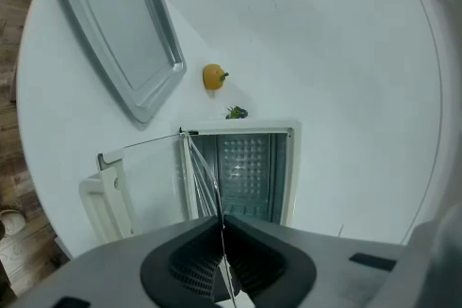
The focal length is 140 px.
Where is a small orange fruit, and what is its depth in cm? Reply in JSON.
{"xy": [214, 77], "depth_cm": 48.1}
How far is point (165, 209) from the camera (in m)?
0.271
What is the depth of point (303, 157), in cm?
58.0
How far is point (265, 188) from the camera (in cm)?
54.6
